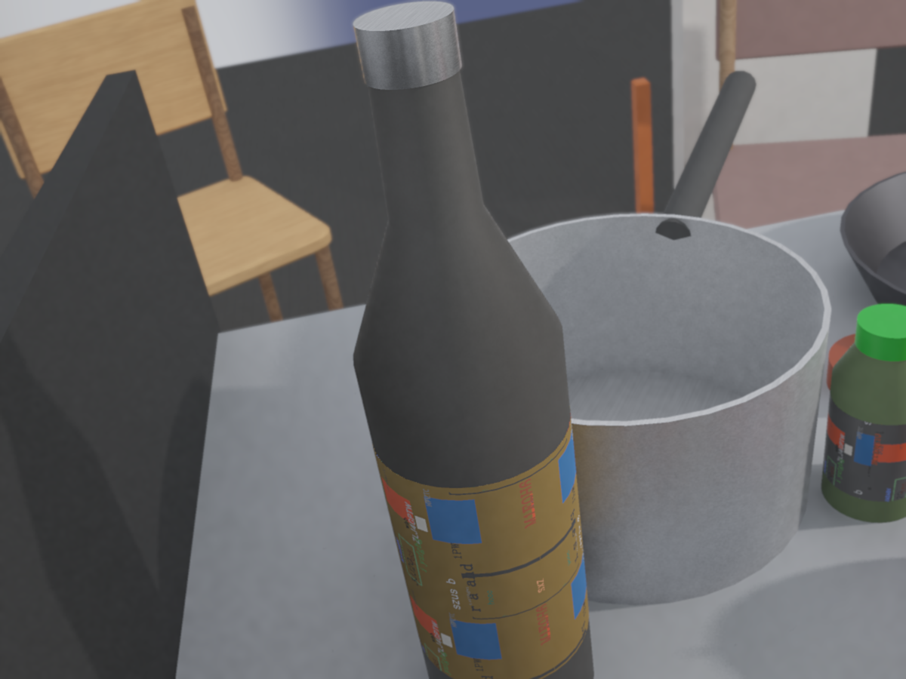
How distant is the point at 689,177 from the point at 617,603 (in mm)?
262

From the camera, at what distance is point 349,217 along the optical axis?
9.404 ft

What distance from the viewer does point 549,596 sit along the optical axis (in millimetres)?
364

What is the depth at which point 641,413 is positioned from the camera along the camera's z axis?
576 millimetres

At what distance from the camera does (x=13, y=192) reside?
136.42 inches

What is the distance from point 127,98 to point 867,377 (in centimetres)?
46.6

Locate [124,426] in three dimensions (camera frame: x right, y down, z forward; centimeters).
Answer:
(-16.1, 4.3, 46.1)

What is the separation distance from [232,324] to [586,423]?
2111mm

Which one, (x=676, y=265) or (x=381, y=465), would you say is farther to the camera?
(x=676, y=265)

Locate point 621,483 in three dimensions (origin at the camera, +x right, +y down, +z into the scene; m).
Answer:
(0.075, 0.064, 0.415)

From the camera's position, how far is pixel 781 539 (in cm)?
46.9

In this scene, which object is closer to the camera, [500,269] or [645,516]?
[500,269]

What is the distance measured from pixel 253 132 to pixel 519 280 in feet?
11.568

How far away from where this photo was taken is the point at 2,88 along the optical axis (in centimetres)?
167.5

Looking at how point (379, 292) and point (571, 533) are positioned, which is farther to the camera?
point (571, 533)

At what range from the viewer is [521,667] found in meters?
0.378

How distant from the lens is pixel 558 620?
374 mm
